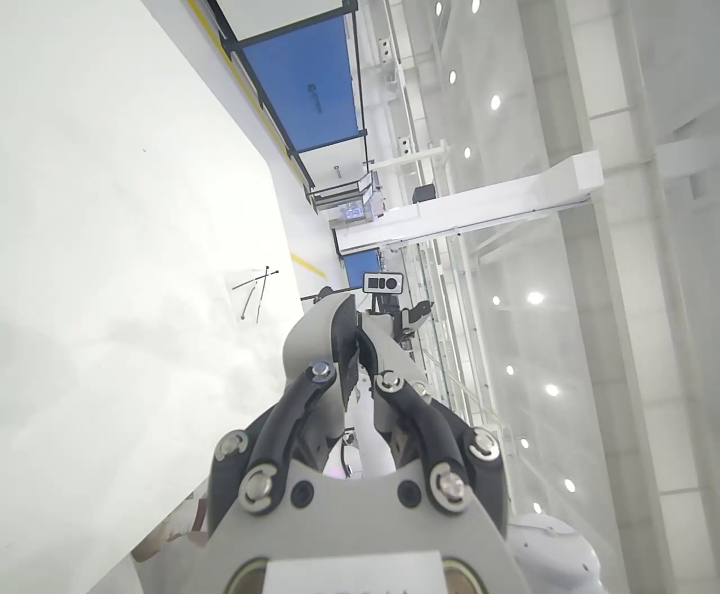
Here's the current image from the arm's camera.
### Let me know the depth of the spot at pixel (581,223).
A) 7.8 feet
B) 4.1 feet
A)

### Compute the depth of the spot at pixel (377,147) in camera coordinates.
A) 24.7 feet
B) 12.9 feet
B)

### Any idea how far the spot at pixel (124,224) is from the spot at pixel (507,340)?
A) 13.8 feet
B) 28.5 feet
C) 6.7 feet
A)

### Estimate the distance from the camera to the spot at pixel (507,340).
A) 7.9 feet
B) 27.4 feet
C) 18.1 feet
D) 12.0 feet
D)

### Please tell me the depth of the spot at pixel (124,224) as seen from the camera.
A) 0.5 feet
B) 0.3 feet
C) 0.8 feet
D) 1.2 feet
C)

### What is the distance between the camera and the spot at pixel (494,346)?
A) 23.0 feet
B) 7.4 feet
C) 4.2 feet
D) 13.0 feet
D)

